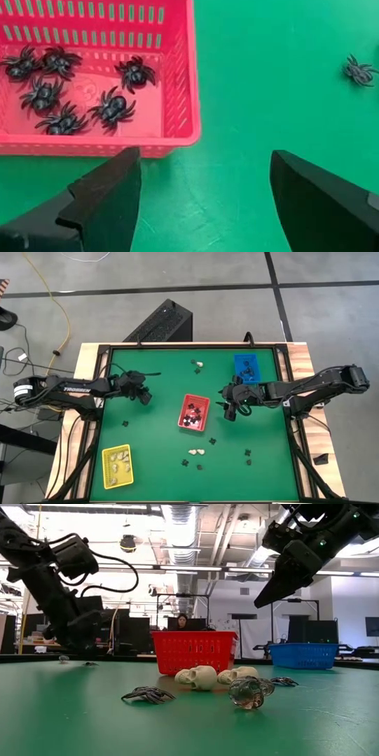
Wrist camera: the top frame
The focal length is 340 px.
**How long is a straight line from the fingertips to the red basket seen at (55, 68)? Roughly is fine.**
7 in

